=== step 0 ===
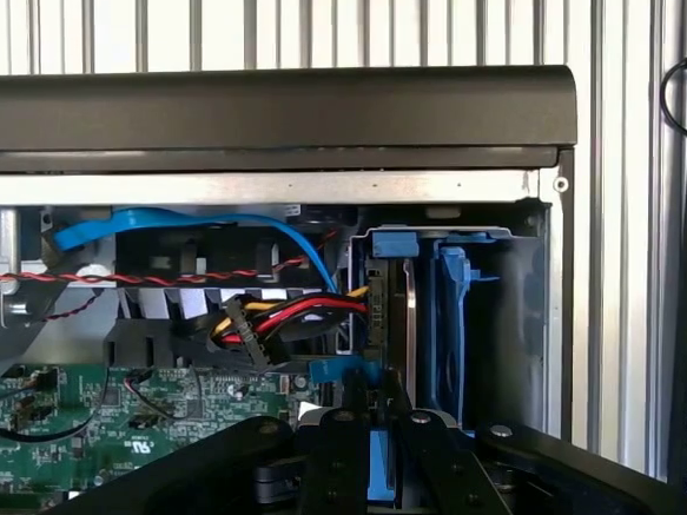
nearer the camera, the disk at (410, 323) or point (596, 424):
The disk at (410, 323).
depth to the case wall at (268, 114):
157 millimeters.
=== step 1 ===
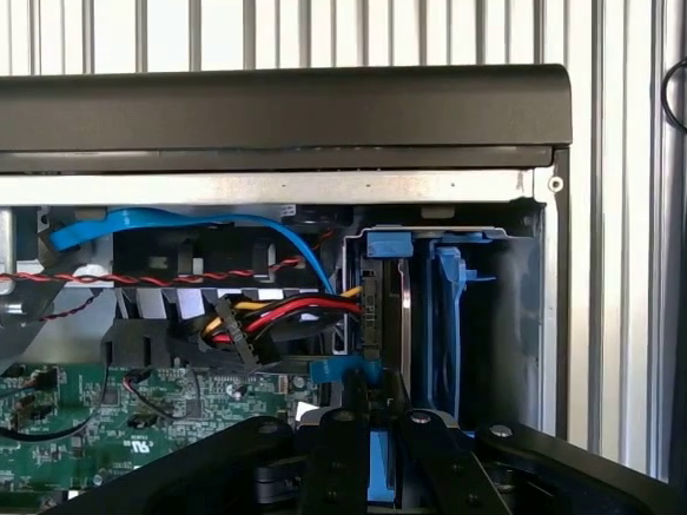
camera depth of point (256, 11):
329 millimeters.
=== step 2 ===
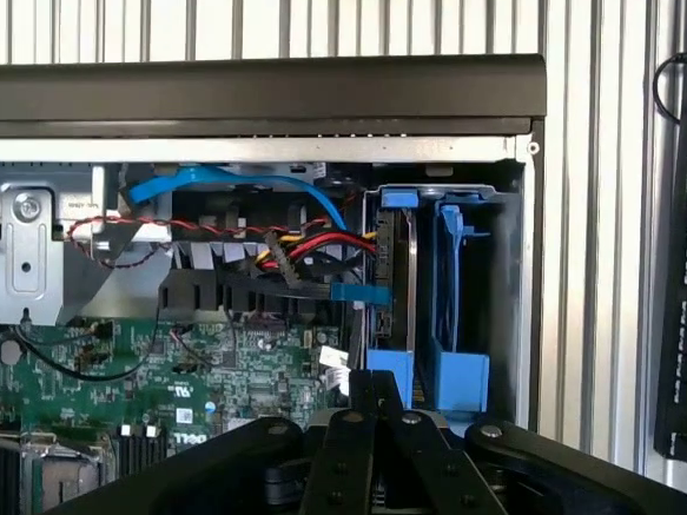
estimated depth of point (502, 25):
364 millimeters.
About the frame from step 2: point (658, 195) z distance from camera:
358 millimeters.
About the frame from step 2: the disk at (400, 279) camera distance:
220 millimeters.
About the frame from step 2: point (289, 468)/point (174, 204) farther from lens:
Point (174, 204).
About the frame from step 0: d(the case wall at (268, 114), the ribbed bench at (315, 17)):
212 millimeters.
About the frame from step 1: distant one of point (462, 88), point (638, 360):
Point (638, 360).
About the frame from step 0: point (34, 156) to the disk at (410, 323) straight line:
149 millimeters.
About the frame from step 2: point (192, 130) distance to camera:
206 millimeters.
